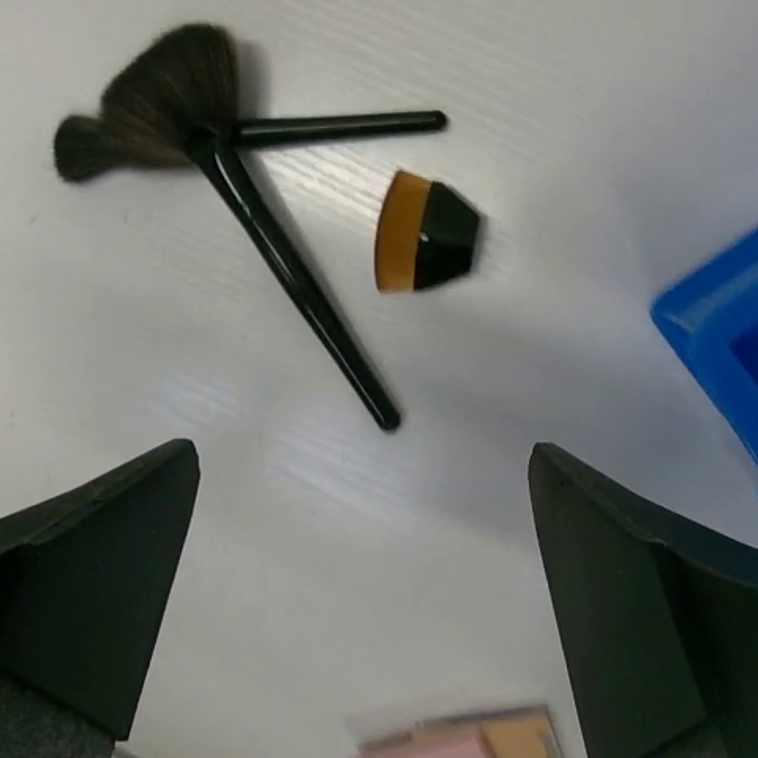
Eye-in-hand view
the blue compartmented plastic tray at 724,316 left-right relation to gripper:
right
jaw tip to the fan brush at 169,109 distance (inches):
7.0
the blue compartmented plastic tray z distance from camera (inches):
6.4
